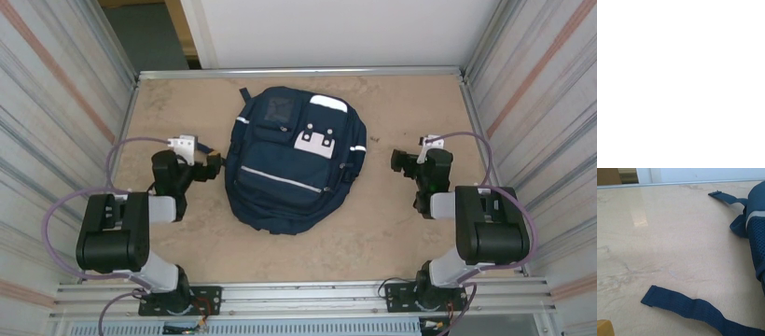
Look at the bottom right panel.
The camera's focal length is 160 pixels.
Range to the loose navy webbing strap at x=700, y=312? 6.3 in
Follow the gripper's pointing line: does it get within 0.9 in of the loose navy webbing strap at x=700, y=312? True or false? false
